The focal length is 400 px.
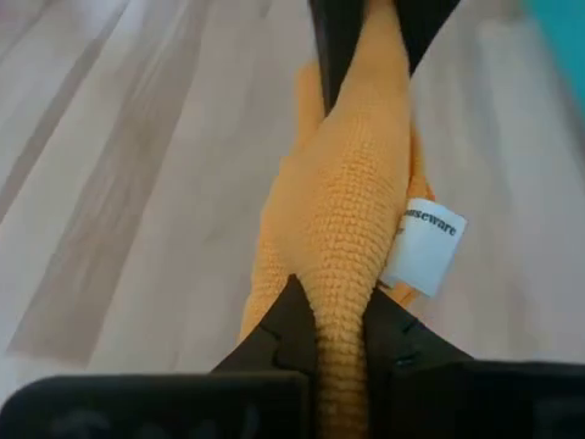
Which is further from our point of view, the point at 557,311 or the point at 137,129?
the point at 137,129

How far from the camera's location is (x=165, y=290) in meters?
0.21

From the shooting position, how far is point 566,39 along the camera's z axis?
297mm

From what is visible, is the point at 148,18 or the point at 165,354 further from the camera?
the point at 148,18

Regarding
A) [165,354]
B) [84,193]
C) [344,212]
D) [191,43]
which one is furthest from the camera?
[191,43]

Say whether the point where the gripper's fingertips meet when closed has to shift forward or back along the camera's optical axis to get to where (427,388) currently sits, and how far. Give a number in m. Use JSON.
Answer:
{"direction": "back", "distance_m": 0.055}

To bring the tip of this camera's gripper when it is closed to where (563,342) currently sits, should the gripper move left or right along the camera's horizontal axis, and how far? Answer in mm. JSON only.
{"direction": "right", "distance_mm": 124}

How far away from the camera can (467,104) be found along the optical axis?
0.28 m

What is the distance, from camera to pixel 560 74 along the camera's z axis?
0.29 metres

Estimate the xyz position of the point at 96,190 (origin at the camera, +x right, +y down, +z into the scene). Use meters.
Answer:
(-0.127, -0.019, 0.251)

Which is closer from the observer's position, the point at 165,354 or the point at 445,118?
the point at 165,354

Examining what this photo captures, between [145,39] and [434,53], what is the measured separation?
0.24 meters

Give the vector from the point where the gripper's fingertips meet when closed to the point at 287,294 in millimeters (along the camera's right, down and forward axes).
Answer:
(-8, -2, -20)

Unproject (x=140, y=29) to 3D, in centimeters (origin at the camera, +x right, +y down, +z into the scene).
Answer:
(-13.5, -16.8, 34.5)

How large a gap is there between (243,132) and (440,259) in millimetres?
198

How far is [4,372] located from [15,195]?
11.6 cm

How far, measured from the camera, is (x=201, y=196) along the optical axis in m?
0.25

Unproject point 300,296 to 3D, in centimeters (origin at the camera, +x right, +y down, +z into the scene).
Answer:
(0.2, 1.7, 8.7)

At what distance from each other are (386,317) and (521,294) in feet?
0.54

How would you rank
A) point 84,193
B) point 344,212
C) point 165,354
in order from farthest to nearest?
point 84,193 → point 165,354 → point 344,212

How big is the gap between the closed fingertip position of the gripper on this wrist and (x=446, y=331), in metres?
0.12

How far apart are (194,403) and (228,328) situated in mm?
174

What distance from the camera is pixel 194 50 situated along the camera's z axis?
325mm

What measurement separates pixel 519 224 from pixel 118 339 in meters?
0.23

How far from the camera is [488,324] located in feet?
0.65

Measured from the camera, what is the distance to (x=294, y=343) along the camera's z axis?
0.07 m

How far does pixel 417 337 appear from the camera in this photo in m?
0.07
